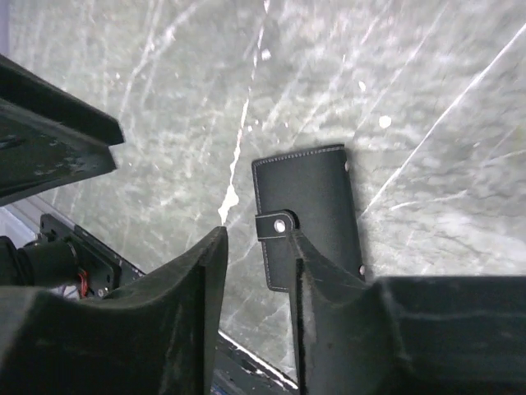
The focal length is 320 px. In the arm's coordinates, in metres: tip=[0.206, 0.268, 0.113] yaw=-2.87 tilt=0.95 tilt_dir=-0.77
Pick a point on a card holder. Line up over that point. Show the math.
Card holder: at (302, 187)
Where the gripper would land: (337, 209)
Offset right in the picture ≈ -0.027 m
Offset up in the picture ≈ 0.014 m
Picture right, in the arm's axes = (cos(yaw), sin(yaw)) = (cos(-2.87), sin(-2.87)) = (-0.963, -0.268)
Picture up, in the arm's axes = (-sin(yaw), cos(yaw)) = (0.268, -0.963)
Move = offset right * picture right + offset up * picture up = -0.027 * (-0.963, -0.268) + 0.014 * (0.268, -0.963) = (0.030, -0.006) m
Goal = tip + move = (0.206, 0.268) + (0.030, -0.006) = (0.236, 0.262) m
Distance to move = sqrt(0.030^2 + (-0.006)^2) = 0.031 m
Lined up before the move (within 0.02 m)? 0.031 >= 0.02, so no
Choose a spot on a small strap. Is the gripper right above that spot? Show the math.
Small strap: at (273, 225)
Where the gripper would land: (337, 209)
Offset right in the picture ≈ -0.048 m
Offset up in the picture ≈ -0.016 m
Picture right, in the arm's axes = (cos(yaw), sin(yaw)) = (cos(-2.87), sin(-2.87)) = (-0.963, -0.268)
Picture up, in the arm's axes = (-sin(yaw), cos(yaw)) = (0.268, -0.963)
Move = offset right * picture right + offset up * picture up = -0.048 * (-0.963, -0.268) + (-0.016) * (0.268, -0.963) = (0.042, 0.028) m
Goal = tip + move = (0.206, 0.268) + (0.042, 0.028) = (0.248, 0.296) m
Distance to move = sqrt(0.042^2 + 0.028^2) = 0.050 m
Lined up (within 0.02 m)? 0.050 >= 0.02, so no
